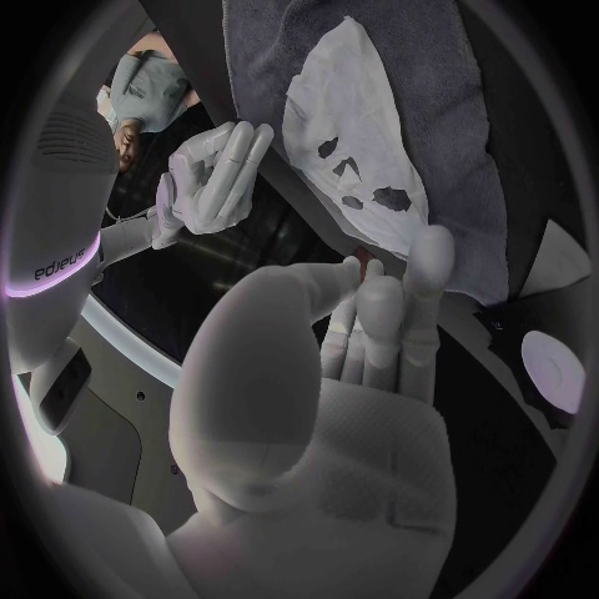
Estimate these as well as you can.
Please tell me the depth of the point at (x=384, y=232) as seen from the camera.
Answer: 7.8 inches.
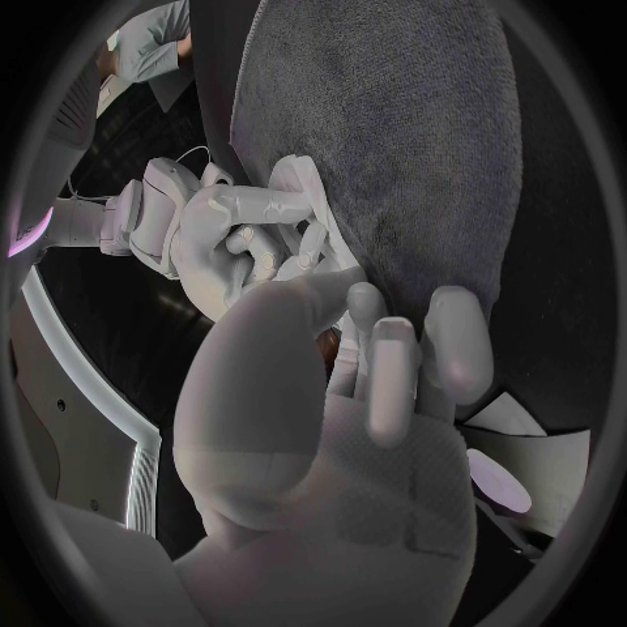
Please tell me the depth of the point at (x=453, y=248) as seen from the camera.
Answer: 2.4 inches.
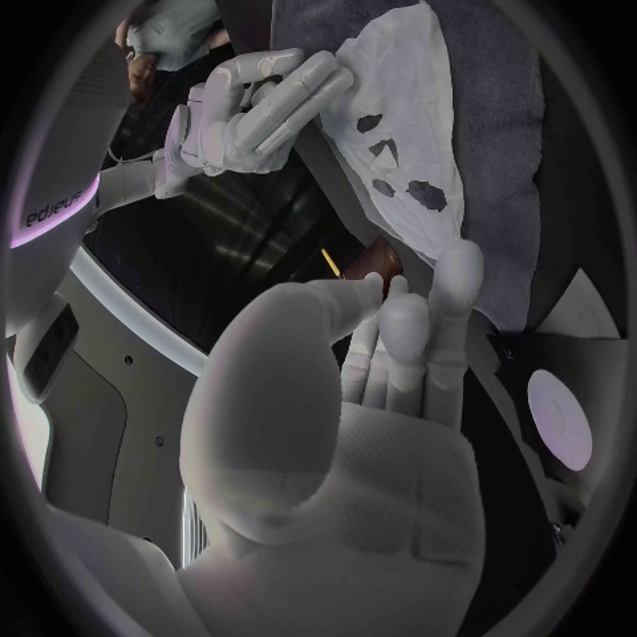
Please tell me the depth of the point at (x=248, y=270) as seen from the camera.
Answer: 48.7 inches.
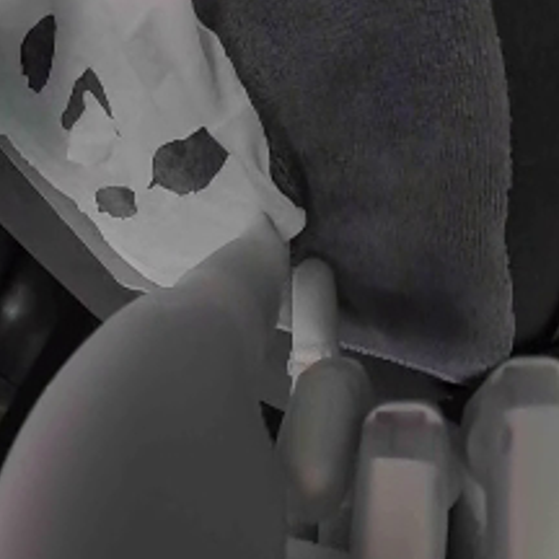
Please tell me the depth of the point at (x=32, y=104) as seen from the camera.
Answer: 5.8 inches.
